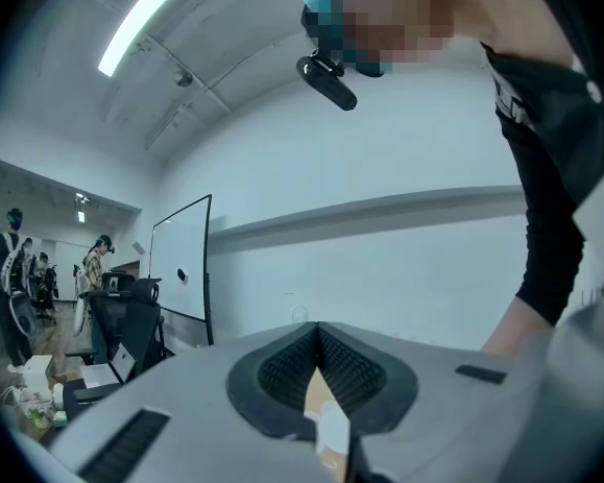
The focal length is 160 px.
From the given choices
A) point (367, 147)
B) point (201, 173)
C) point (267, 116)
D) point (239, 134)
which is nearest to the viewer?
point (367, 147)

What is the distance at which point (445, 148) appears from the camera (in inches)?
24.74

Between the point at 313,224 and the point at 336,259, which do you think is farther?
the point at 313,224

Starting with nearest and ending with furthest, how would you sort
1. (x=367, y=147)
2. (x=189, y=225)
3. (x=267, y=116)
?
1. (x=367, y=147)
2. (x=189, y=225)
3. (x=267, y=116)

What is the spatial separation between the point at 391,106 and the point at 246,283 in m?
1.69

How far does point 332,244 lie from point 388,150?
663 millimetres

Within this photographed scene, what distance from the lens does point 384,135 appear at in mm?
789

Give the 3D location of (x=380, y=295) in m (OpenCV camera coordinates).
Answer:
(0.441, 0.311, 0.805)

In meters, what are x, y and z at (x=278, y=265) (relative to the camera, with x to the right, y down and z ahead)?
(-0.169, 0.169, 1.096)

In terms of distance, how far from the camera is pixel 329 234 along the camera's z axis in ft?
3.19

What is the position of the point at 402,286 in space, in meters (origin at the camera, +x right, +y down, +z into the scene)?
(0.555, 0.252, 0.761)

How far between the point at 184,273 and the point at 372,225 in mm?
1347

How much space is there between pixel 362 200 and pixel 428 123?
0.73m

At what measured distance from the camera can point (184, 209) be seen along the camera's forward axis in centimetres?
119.8

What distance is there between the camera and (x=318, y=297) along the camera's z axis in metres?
0.95

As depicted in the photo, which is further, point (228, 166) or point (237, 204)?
point (228, 166)

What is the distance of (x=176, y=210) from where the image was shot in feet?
5.14

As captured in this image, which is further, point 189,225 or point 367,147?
point 189,225

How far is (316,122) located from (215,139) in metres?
1.25

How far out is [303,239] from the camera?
1042 mm

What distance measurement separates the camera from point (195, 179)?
4.923ft

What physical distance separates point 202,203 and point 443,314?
1.75 metres

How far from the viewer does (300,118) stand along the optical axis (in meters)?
1.07
